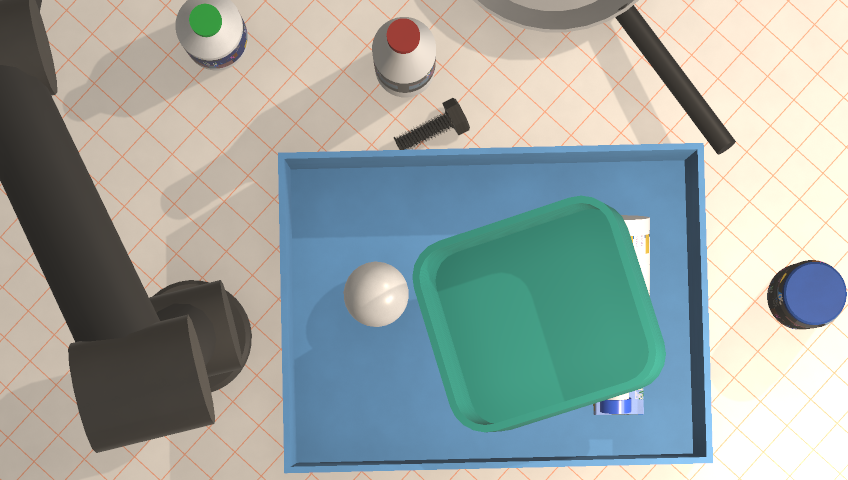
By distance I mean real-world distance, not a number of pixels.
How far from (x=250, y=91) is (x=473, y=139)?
22.5 cm

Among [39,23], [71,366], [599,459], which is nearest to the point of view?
[71,366]

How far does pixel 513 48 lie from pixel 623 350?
339 mm

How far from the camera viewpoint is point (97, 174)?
246.4 centimetres

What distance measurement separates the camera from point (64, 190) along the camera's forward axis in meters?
1.929

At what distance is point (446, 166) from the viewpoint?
2462mm

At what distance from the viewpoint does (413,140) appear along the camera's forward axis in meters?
2.444

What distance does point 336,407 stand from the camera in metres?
2.448

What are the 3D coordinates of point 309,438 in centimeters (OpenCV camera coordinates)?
(-11.2, 19.4, 244.6)

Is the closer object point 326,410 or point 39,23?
point 39,23

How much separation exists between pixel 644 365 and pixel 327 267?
1.114ft

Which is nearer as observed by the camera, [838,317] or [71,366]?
[71,366]

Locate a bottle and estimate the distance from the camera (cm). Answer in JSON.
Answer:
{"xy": [404, 56], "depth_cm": 227.3}

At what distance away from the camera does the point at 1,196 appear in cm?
246.3

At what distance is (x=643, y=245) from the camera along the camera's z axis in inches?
92.76

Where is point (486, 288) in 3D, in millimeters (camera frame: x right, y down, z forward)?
(59, 46, 2361)

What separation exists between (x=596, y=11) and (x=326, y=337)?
0.415 meters

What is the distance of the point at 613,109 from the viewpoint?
8.097 ft

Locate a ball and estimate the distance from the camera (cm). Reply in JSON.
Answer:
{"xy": [376, 294], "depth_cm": 239.2}
